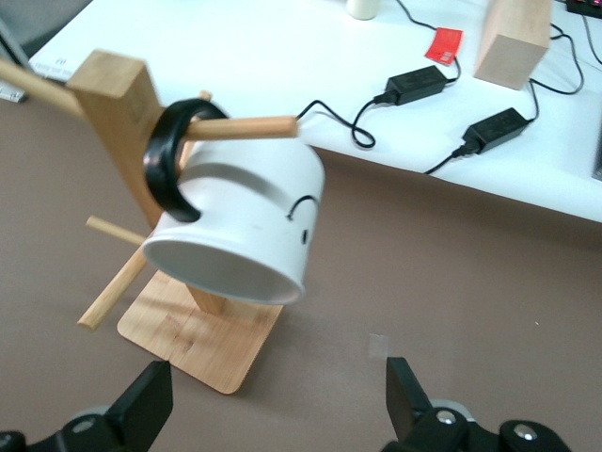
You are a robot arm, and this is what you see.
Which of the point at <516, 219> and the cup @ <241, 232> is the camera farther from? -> The point at <516, 219>.
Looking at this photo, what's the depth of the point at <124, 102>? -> 15.4 cm.
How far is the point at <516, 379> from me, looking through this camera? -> 43.4 cm.
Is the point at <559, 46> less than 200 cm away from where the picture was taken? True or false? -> True.
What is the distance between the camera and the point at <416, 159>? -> 60.9 cm.
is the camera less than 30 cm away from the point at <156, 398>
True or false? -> True.
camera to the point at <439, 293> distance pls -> 48.1 cm.
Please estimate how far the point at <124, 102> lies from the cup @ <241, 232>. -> 7.6 cm.
